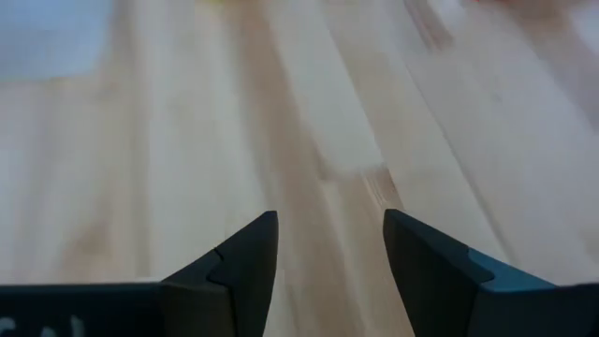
Is the spot at (460,71) at a shallower depth than the spot at (547,209)?
1) Yes 2) No

2

In three-dimensional space, how far apart are the spot at (357,29) and the spot at (222,279)?
1) 13.6 centimetres 2) 4.4 centimetres 3) 7.7 centimetres 4) 23.9 centimetres

4

Compare the depth of the spot at (61,235) and the spot at (357,29). Which is farther?
1) the spot at (61,235) 2) the spot at (357,29)

2

